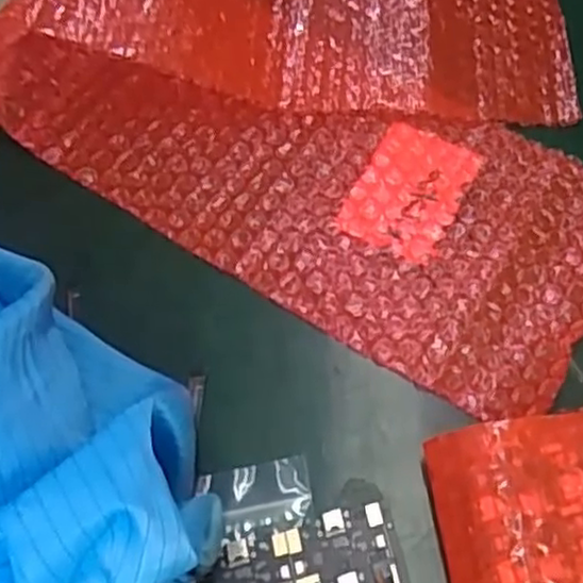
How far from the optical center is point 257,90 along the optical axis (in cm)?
36.5

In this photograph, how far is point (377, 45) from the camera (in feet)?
1.229

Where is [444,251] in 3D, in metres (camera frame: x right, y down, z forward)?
(0.070, -0.018, 0.327)

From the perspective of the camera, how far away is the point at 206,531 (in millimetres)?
257

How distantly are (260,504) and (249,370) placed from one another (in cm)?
5.4

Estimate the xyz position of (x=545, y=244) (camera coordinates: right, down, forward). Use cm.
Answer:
(11.7, -2.2, 32.3)

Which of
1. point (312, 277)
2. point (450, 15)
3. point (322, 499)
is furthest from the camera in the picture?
point (450, 15)

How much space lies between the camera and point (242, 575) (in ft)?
0.913

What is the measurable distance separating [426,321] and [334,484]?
77 millimetres

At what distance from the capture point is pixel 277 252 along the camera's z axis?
33.4cm

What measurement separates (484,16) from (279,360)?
22.2cm

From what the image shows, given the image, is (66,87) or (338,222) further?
(66,87)

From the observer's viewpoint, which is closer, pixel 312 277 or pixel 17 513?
pixel 17 513

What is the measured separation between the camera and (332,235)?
0.336m

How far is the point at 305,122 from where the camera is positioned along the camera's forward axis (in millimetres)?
361

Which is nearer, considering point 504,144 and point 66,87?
point 504,144

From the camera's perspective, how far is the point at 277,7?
1.284 ft

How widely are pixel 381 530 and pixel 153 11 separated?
0.861ft

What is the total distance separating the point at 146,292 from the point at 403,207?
0.400ft

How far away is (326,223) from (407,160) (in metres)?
0.053

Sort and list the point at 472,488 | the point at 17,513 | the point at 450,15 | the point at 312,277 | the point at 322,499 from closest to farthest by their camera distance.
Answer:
the point at 17,513, the point at 472,488, the point at 322,499, the point at 312,277, the point at 450,15

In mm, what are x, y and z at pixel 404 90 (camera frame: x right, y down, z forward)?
(58, -103, 361)

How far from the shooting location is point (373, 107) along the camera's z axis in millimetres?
359
